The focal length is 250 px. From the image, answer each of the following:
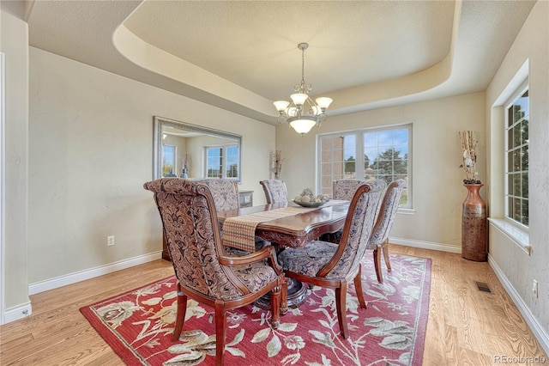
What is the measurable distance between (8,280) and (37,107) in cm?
157

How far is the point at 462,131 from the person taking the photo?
356 centimetres

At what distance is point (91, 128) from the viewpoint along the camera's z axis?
2.75 m

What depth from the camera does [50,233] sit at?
2480mm

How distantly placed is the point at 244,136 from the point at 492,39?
3.58m

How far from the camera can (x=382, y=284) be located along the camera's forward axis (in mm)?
2531

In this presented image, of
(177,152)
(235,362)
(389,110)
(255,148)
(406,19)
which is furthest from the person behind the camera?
(255,148)

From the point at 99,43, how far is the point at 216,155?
211 cm

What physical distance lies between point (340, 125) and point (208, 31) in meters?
2.93

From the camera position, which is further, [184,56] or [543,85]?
[184,56]

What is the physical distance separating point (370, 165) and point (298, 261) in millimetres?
3181

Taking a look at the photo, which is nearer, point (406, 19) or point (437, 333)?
point (437, 333)

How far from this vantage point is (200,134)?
3850 millimetres

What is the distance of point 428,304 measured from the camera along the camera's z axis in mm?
2137

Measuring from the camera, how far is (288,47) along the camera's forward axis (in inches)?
111

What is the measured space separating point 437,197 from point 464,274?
52.7 inches

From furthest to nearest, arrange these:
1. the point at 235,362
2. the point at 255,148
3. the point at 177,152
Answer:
the point at 255,148
the point at 177,152
the point at 235,362

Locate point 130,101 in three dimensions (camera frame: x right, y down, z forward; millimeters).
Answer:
(-1791, -1011, 3068)

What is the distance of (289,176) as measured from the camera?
5320mm

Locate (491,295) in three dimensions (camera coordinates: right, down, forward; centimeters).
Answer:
(204, 105, 231)

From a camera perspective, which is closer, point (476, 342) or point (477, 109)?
point (476, 342)

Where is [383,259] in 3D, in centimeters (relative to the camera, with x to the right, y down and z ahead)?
(145, 103, 329)

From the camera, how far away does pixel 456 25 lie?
2.04m
